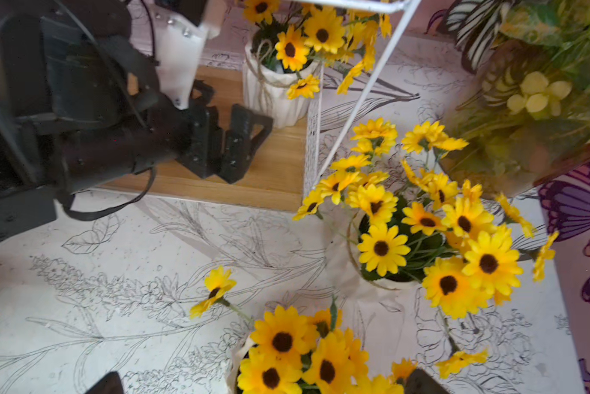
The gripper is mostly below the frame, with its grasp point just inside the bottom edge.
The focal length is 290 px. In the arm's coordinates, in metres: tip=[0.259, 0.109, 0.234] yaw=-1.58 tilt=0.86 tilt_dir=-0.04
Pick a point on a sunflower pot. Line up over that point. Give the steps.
Sunflower pot: at (287, 382)
Where the gripper would land: (258, 373)
Error right in the picture: about 0.018 m
Error up in the picture: about -0.004 m
Picture right, in the arm's axes = (cos(yaw), sin(yaw)) = (cos(-1.58), sin(-1.58)) = (-0.009, -1.000)
Picture up, in the arm's axes = (-sin(yaw), cos(yaw)) = (1.000, -0.009)
Move = error right * picture right + error up * picture up = 0.018 * (-0.009, -1.000) + (-0.004) * (1.000, -0.009) = (-0.004, -0.018) m
New position = tip + move = (0.259, 0.109) + (-0.004, -0.018) = (0.255, 0.091) m
Distance to move = sqrt((-0.004)^2 + (-0.018)^2) = 0.018 m
Lined up to begin with (within 0.02 m)? 0.018 < 0.02, so yes
